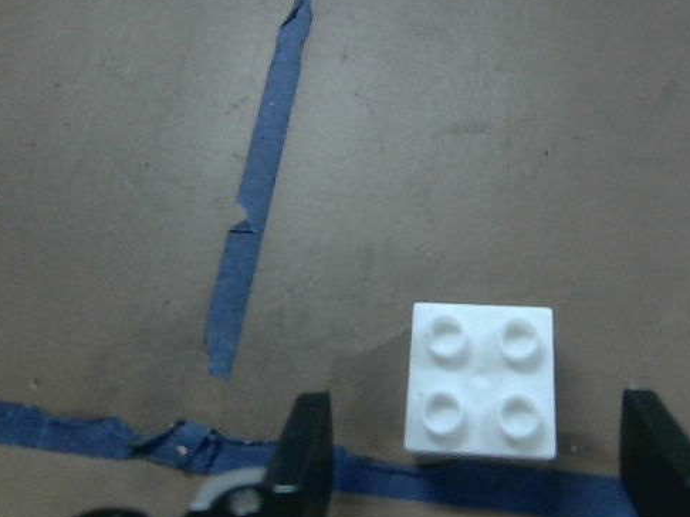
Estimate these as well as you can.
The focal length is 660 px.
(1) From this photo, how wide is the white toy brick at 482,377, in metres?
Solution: 0.03
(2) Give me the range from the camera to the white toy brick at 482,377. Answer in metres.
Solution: 0.14
